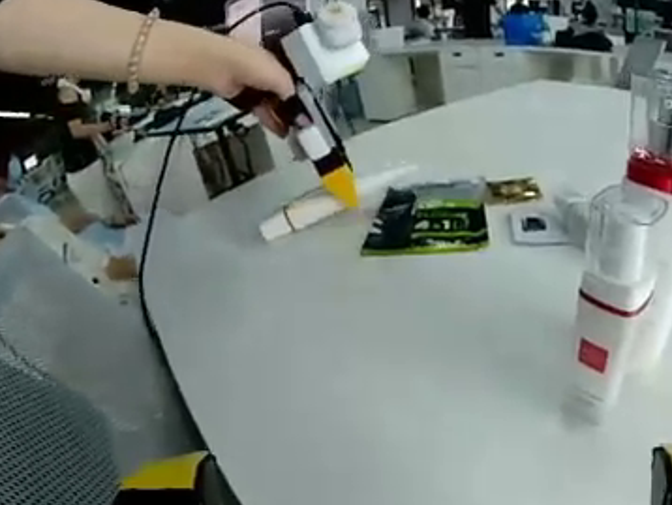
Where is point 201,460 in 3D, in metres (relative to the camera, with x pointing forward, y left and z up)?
(0.099, 0.042, -0.057)

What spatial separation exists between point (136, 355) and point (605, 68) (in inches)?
131.69

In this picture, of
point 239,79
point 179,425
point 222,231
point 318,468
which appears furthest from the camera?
point 222,231

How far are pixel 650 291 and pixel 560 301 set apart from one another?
5.20 inches

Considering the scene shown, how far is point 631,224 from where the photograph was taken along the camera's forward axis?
107 millimetres

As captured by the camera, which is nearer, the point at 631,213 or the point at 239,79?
the point at 631,213

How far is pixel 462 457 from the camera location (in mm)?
173

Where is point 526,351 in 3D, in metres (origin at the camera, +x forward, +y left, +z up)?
(0.217, -0.115, -0.061)

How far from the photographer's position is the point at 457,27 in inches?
162.56

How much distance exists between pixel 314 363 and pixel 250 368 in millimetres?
50

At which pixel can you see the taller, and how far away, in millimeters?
(667,188), 118 millimeters

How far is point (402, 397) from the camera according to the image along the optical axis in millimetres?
218

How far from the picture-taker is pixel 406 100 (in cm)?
366.0

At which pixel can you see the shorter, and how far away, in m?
[609,306], 0.124 m

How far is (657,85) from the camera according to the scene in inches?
4.35

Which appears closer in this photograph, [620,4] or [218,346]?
[218,346]

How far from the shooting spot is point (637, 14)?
3.494 metres

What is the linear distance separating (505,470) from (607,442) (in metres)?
0.056

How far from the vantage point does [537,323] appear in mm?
234
